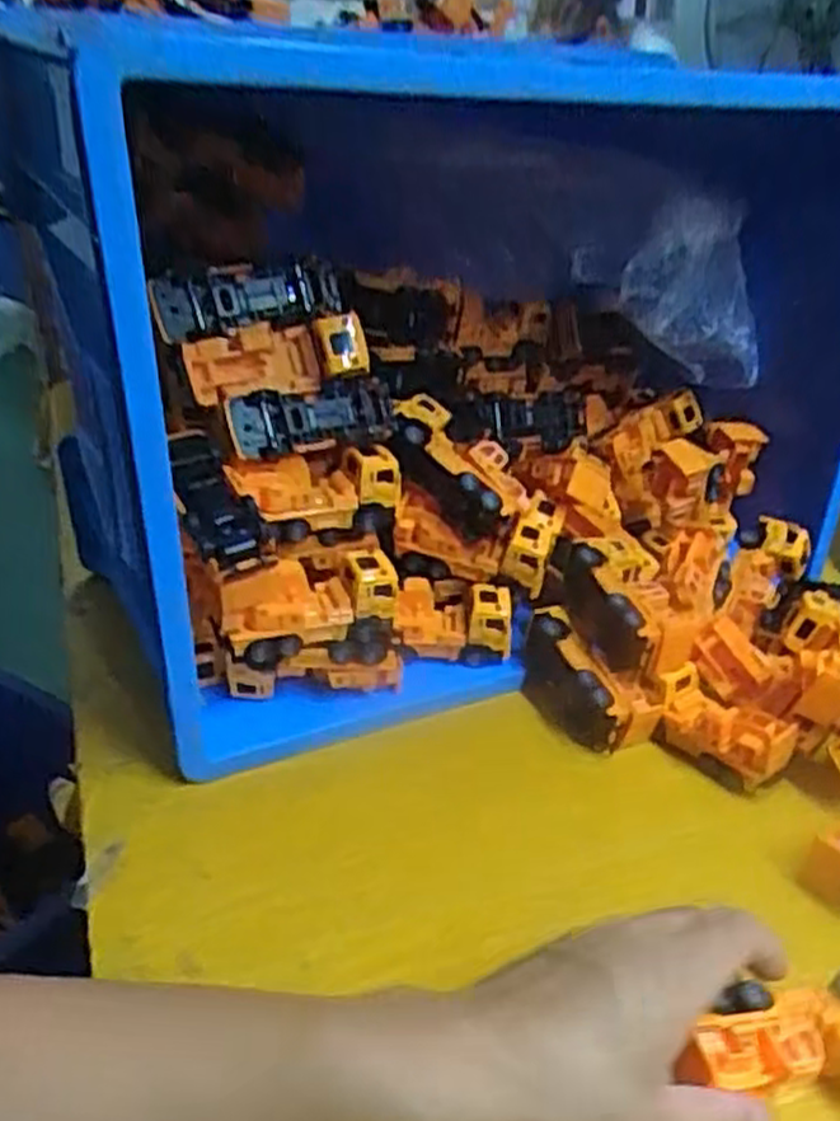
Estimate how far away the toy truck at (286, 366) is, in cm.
53.6
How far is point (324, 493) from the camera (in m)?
0.553
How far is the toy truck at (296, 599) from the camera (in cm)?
54.3
